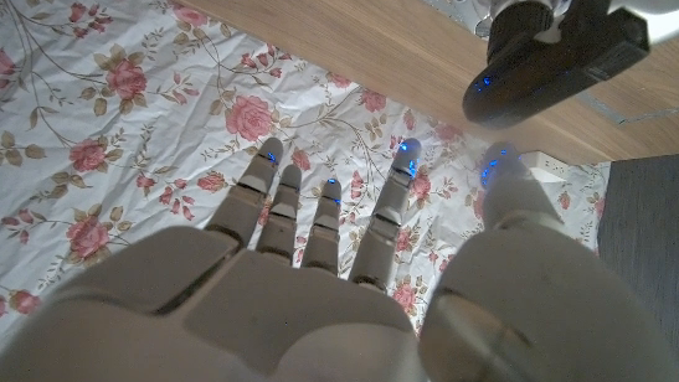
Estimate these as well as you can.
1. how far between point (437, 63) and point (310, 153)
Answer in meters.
Around 0.275 meters.
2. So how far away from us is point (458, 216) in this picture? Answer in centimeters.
Somewhere near 63.1 centimeters.
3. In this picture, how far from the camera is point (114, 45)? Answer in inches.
Approximately 18.6 inches.
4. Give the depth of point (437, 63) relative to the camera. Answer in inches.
19.0 inches.
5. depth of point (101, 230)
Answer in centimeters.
Around 44.8 centimeters.
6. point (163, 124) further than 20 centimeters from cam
yep
